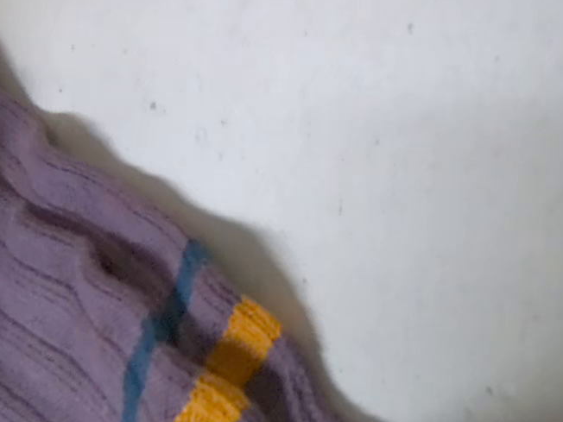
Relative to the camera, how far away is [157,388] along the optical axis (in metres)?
0.110

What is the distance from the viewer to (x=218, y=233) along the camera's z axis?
0.395ft

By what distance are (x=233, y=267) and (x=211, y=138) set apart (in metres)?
0.025

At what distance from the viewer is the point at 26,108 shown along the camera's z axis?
0.157 metres

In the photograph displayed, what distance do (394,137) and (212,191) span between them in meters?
0.042

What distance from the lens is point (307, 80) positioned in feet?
0.352

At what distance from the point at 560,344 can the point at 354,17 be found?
2.39 inches

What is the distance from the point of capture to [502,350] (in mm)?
85

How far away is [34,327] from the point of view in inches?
5.55

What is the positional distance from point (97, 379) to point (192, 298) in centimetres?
3.0

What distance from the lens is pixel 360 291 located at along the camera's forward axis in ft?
0.329

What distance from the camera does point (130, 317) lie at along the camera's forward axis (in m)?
0.117

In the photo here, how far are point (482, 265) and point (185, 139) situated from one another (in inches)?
2.68

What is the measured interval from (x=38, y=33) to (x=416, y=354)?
128 millimetres

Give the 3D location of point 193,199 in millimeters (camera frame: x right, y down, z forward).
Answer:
(-17, -2, 125)

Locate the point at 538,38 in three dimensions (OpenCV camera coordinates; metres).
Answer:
(0.038, -0.023, 0.082)

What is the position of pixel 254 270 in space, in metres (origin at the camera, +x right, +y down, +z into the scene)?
(-0.004, 0.011, 0.115)

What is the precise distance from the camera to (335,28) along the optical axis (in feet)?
0.340
